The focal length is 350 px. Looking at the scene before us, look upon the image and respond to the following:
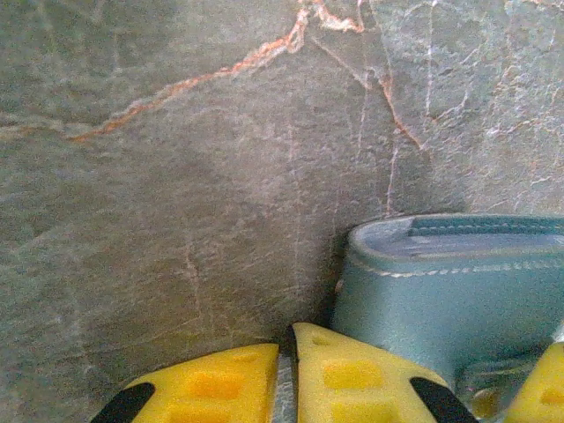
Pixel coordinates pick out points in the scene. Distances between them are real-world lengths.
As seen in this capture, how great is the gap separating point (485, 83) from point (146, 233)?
0.281ft

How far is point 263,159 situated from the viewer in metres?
0.065

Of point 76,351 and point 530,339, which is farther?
point 530,339

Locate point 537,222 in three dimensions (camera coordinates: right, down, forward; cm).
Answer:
(7.5, 0.3, 9.9)

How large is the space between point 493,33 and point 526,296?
6.5 cm

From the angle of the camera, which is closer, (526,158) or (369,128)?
(369,128)

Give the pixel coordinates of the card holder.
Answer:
[449,300]

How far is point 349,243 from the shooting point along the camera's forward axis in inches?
3.20

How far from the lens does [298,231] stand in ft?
0.251

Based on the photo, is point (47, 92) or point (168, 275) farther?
point (168, 275)

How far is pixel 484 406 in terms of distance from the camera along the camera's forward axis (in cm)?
10.1

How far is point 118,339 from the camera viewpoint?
0.218 ft

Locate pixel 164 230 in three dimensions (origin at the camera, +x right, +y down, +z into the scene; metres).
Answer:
(-0.020, 0.003, 0.061)

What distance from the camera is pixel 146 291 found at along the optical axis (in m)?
0.065

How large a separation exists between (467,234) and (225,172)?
6.9 cm

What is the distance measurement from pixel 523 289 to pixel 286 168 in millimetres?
68

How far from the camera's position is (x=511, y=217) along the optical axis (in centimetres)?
9.8

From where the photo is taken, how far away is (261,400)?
65 mm
